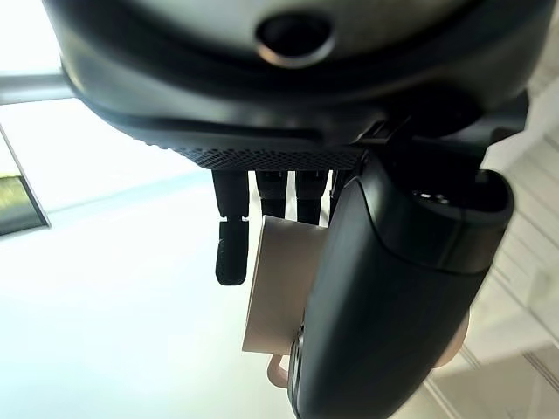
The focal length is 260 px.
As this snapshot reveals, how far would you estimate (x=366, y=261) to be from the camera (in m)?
0.07

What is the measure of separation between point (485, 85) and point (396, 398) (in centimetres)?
8.1

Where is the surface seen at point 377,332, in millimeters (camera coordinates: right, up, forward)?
(24, -31, 73)

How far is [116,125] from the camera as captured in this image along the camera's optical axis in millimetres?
65

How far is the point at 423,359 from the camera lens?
0.07m

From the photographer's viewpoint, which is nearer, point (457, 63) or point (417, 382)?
point (457, 63)

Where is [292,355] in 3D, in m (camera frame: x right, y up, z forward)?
(0.000, -0.053, 0.104)

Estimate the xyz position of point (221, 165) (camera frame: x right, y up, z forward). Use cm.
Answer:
(-2.2, 1.7, 8.2)

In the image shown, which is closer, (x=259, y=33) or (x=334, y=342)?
(x=259, y=33)

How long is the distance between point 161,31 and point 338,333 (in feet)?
0.27

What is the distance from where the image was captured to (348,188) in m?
0.07

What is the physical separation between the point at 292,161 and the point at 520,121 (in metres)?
0.05

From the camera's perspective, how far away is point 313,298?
0.09 metres

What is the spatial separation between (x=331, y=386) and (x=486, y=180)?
6.7 centimetres

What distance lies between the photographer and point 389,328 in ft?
0.24

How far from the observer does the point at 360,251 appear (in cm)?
6.4

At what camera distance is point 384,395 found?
7.5 centimetres

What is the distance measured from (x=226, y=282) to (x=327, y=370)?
7.3 centimetres

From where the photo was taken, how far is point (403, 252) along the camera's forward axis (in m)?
0.06

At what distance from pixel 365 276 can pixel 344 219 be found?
0.02m

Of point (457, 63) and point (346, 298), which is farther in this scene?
point (346, 298)
